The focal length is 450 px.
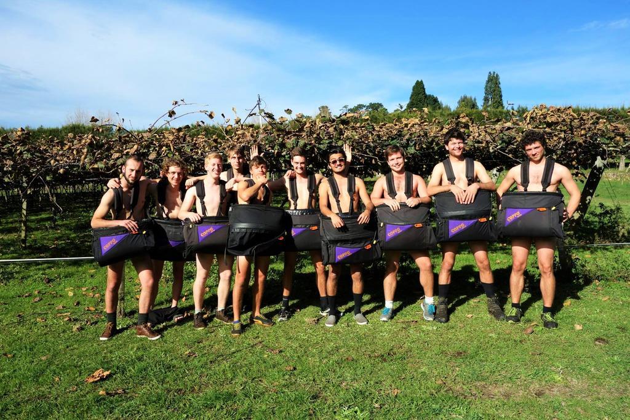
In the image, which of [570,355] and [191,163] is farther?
[191,163]

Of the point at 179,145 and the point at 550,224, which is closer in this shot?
the point at 550,224

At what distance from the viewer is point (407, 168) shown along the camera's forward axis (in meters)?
7.39

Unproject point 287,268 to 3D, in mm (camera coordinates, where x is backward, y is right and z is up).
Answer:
(-5586, -349, -728)

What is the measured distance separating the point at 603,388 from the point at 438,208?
2.25 m

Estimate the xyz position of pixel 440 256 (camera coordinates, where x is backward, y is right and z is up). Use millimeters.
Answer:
(-8898, 2486, -928)

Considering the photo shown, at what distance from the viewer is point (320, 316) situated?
5531 millimetres

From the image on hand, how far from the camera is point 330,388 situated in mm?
3641

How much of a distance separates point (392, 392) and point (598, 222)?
7.91 meters

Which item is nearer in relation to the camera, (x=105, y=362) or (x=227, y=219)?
(x=105, y=362)

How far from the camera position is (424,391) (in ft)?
11.6

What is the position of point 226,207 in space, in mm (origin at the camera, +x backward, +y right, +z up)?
(-5203, -1032, 29)

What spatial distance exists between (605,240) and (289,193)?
7.28m

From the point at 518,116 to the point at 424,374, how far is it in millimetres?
4921

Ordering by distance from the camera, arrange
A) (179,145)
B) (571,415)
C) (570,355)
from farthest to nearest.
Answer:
1. (179,145)
2. (570,355)
3. (571,415)

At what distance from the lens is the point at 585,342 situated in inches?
177

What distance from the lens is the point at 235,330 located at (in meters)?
4.89

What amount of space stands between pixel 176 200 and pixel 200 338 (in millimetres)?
1624

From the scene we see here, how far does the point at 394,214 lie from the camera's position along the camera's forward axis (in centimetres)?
497

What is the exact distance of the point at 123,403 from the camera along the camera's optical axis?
3416 millimetres

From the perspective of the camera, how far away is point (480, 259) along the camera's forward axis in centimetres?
519

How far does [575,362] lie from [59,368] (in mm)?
4658

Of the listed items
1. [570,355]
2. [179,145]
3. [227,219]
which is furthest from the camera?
[179,145]
